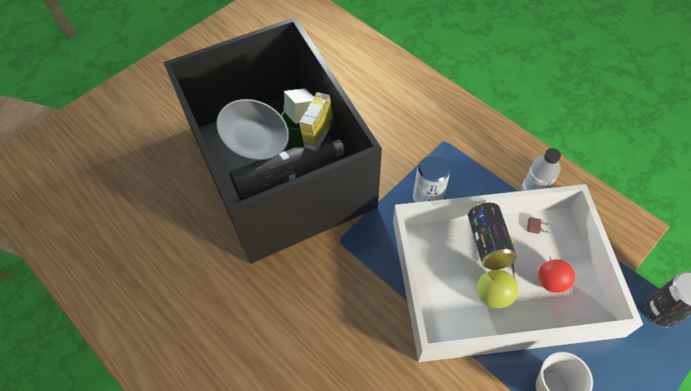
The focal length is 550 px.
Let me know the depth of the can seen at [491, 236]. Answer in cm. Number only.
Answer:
103.5
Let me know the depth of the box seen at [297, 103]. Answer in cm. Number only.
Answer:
113.0
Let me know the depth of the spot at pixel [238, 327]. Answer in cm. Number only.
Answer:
107.4
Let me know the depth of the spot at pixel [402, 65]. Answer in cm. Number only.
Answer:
142.7
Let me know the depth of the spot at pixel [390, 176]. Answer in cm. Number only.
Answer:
125.0
